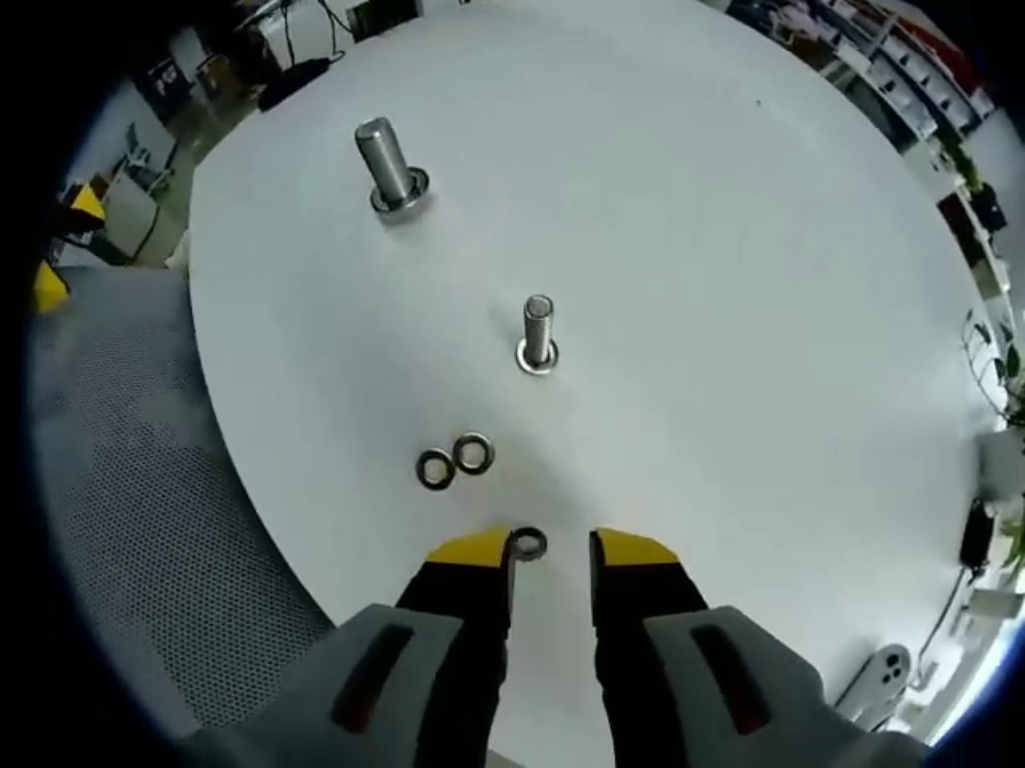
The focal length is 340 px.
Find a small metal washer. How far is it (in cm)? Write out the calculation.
Location: (471, 439)
Edges: (452, 453), (494, 453)
Span in the image = 494 - 452 = 42 px
True span ≈ 2.0 cm
Distance from the camera = focal length * true span / span in the image = 340 * 2.0 / 42 = 16.2 cm
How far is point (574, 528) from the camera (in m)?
0.150
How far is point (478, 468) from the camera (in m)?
0.154
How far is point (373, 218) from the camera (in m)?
0.179
